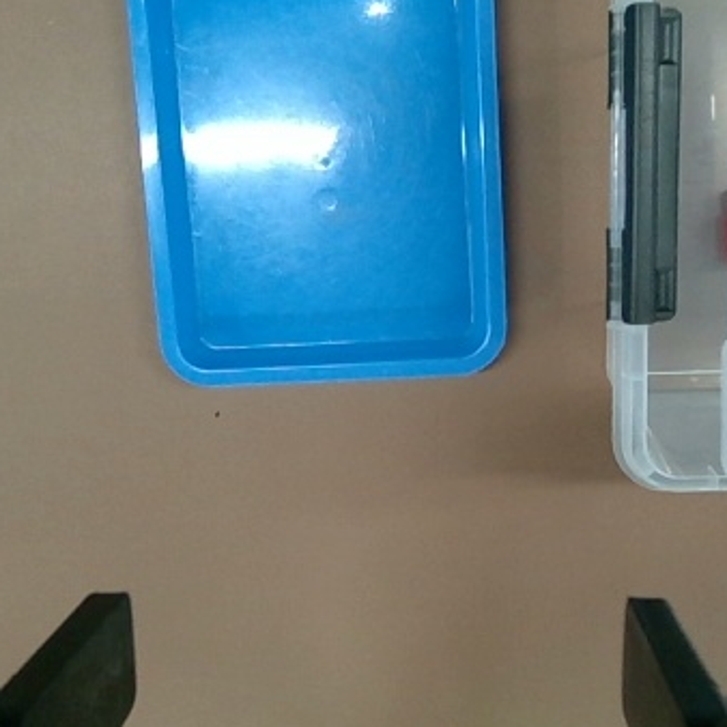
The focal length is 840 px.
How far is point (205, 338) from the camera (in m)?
0.659
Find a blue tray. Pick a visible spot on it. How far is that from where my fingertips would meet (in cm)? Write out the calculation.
Where the fingertips would meet: at (378, 647), depth ≈ 16.4 cm
Blue tray: at (317, 59), depth ≈ 62.7 cm
Forward = object depth - fingertip depth = 62.7 - 16.4 = 46.3 cm
Right of the fingertips ≈ -7.5 cm
Down from the fingertips ≈ -26.8 cm
Total distance = sqrt(forward^2 + right^2 + down^2) = sqrt(46.3^2 + (-7.5)^2 + (-26.8)^2) = 54.0 cm
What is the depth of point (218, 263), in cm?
65.1
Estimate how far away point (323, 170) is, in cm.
64.0
